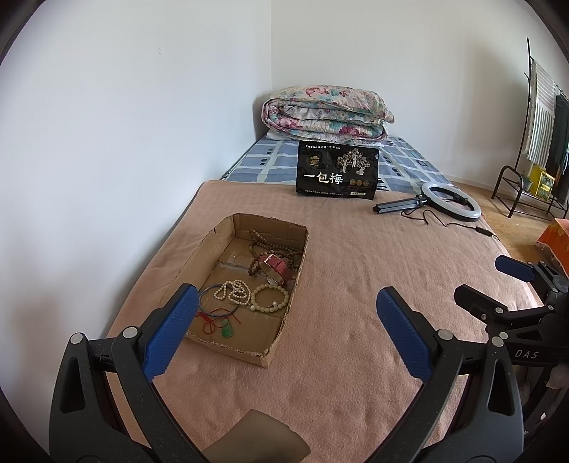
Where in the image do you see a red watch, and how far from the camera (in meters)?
(275, 268), 0.332 meters

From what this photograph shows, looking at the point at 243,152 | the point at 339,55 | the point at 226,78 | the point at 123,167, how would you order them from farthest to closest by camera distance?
the point at 339,55 → the point at 243,152 → the point at 226,78 → the point at 123,167

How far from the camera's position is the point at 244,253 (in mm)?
426

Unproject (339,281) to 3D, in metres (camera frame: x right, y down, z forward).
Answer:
(0.098, 0.103, 0.380)

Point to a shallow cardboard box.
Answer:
[297, 281]

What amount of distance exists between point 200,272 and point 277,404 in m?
0.250

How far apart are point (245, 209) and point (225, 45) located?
665 mm

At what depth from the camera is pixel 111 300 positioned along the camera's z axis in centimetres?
30.0

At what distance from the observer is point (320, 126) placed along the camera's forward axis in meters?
1.112

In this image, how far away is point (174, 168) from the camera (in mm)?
504

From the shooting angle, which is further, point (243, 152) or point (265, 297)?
point (243, 152)

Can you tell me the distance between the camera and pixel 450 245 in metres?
0.441

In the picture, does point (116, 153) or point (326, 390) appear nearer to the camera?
point (326, 390)

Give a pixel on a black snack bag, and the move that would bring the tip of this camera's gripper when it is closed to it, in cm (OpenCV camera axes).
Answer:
[338,169], offset (14.9, -18.8, 45.7)

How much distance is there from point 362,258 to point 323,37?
1.593 m

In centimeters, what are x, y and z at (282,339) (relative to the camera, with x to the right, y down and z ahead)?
(-0.4, 16.9, 29.3)

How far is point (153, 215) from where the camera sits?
438 millimetres

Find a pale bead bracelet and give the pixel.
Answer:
[270, 297]

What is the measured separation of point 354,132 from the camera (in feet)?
3.652

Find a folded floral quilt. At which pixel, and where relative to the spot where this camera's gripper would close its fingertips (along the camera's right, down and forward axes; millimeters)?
[327,114], offset (233, -635, 945)

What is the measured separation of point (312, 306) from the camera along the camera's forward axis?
339mm

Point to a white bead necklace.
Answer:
(234, 292)

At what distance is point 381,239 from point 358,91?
0.943 meters
